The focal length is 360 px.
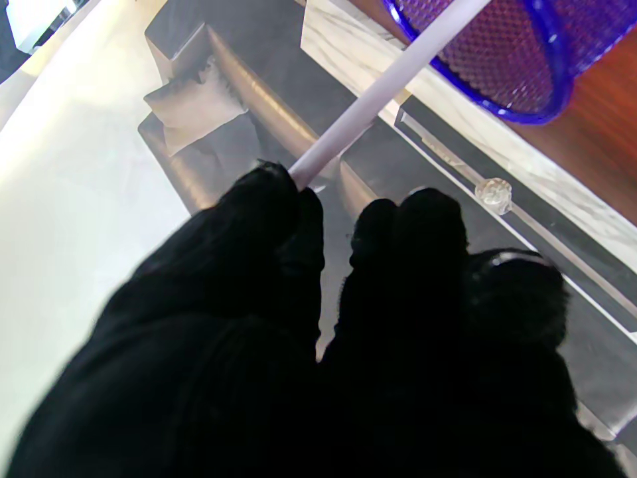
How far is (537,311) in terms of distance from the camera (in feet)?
0.210

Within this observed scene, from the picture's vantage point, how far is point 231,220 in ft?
0.269

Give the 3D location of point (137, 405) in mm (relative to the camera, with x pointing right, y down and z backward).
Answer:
(-25, 24, -52)

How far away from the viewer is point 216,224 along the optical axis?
0.265ft

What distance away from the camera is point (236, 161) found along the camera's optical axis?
0.586 metres

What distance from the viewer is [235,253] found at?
0.077 meters

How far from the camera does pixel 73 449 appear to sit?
4.9 centimetres

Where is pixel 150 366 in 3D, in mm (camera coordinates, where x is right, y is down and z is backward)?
(-25, 19, -55)

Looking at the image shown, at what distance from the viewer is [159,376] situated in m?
0.054

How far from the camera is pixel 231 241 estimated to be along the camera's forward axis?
3.07 inches

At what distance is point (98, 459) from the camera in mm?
49
